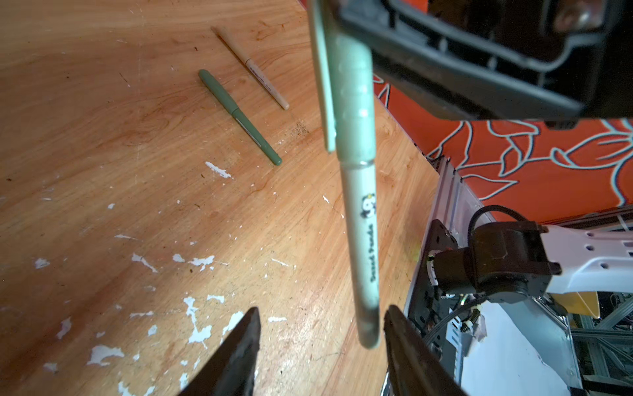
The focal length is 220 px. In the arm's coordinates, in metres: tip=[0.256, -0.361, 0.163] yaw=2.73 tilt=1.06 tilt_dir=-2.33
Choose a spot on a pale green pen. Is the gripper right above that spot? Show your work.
Pale green pen: at (341, 55)
Where the gripper would land: (236, 320)
Gap right in the picture ~ -0.031 m, ignoring height (the point only appears right of the landing spot because of the viewpoint)
Gap up in the picture ~ 0.058 m
Picture right, in the arm's axes = (cos(yaw), sin(yaw)) = (cos(2.73), sin(2.73)) = (-0.916, 0.400)
Picture up, in the arm's axes = (-sin(yaw), cos(yaw)) = (-0.400, -0.916)
Move = gap right * picture right + gap up * picture up = -0.031 * (-0.916, 0.400) + 0.058 * (-0.400, -0.916) = (0.005, -0.066) m
Target = tip + move = (0.256, -0.361) + (0.005, -0.066) = (0.261, -0.427) m
Distance to move = sqrt(0.005**2 + (-0.066)**2) = 0.066 m
Lined up (within 0.02 m)? 0.066 >= 0.02, so no
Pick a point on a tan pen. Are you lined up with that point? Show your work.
Tan pen: at (223, 32)
Where the gripper would land: (236, 320)
Gap right in the picture ~ -0.079 m
Gap up in the picture ~ 0.332 m
Picture right, in the arm's axes = (cos(yaw), sin(yaw)) = (cos(2.73), sin(2.73)) = (-0.916, 0.400)
Picture up, in the arm's axes = (-sin(yaw), cos(yaw)) = (-0.400, -0.916)
Move = gap right * picture right + gap up * picture up = -0.079 * (-0.916, 0.400) + 0.332 * (-0.400, -0.916) = (-0.060, -0.336) m
Target = tip + move = (0.256, -0.361) + (-0.060, -0.336) = (0.196, -0.697) m
Distance to move = sqrt((-0.060)**2 + (-0.336)**2) = 0.341 m
Lined up (within 0.02 m)? 0.341 >= 0.02, so no
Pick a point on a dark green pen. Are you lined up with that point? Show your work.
Dark green pen: at (214, 85)
Where the gripper would land: (236, 320)
Gap right in the picture ~ -0.070 m
Gap up in the picture ~ 0.232 m
Picture right, in the arm's axes = (cos(yaw), sin(yaw)) = (cos(2.73), sin(2.73)) = (-0.916, 0.400)
Picture up, in the arm's axes = (-sin(yaw), cos(yaw)) = (-0.400, -0.916)
Move = gap right * picture right + gap up * picture up = -0.070 * (-0.916, 0.400) + 0.232 * (-0.400, -0.916) = (-0.029, -0.241) m
Target = tip + move = (0.256, -0.361) + (-0.029, -0.241) = (0.227, -0.602) m
Distance to move = sqrt((-0.029)**2 + (-0.241)**2) = 0.243 m
Lined up (within 0.02 m)? 0.243 >= 0.02, so no
